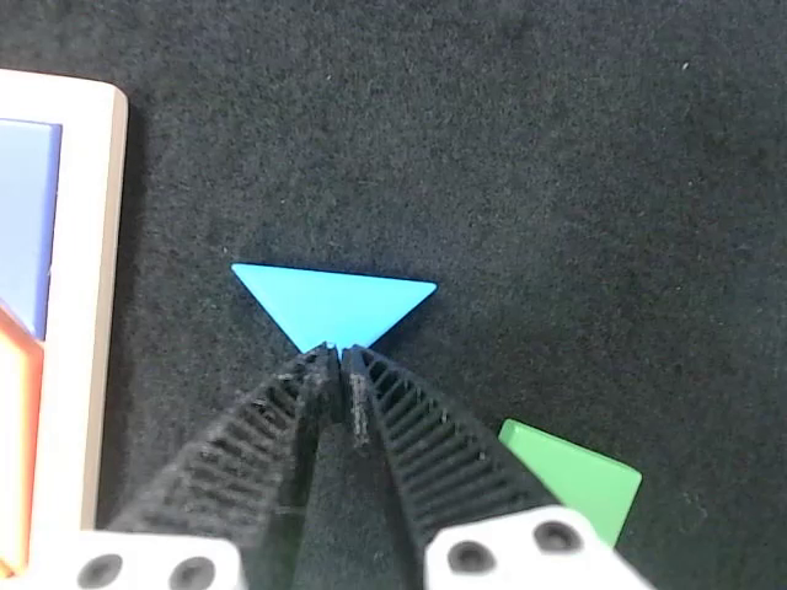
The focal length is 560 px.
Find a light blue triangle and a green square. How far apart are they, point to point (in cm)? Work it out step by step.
Light blue triangle: pixel (342, 310), depth: about 13.5 cm
Green square: pixel (594, 484), depth: about 13.9 cm
Gap across the image: about 7.6 cm
Depth gap = 13.9 - 13.5 = 0.4 cm
Distance = sqrt(gap across the image^2 + depth gap^2) = sqrt(7.6^2 + 0.4^2) = 7.6 cm
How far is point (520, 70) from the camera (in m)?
0.145
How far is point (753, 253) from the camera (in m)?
0.152
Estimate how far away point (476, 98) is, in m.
0.143
